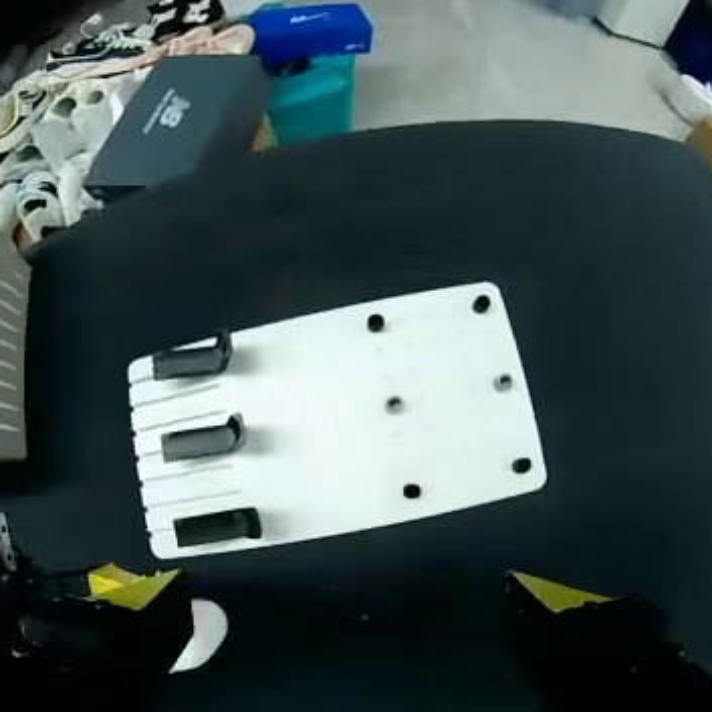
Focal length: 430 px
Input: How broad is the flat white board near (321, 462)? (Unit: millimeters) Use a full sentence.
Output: From the image, the width of the flat white board near (321, 462) is estimated at 158 mm.
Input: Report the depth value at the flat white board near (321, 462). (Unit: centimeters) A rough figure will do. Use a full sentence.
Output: Measured from the camera, the flat white board near (321, 462) is 29 cm away.
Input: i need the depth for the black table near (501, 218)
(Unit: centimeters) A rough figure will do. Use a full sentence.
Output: The estimated depth of the black table near (501, 218) from the camera is 32 cm.
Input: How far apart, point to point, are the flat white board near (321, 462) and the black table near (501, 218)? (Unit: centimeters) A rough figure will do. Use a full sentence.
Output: The segment joining the flat white board near (321, 462) and the black table near (501, 218) has a length of 25 cm.
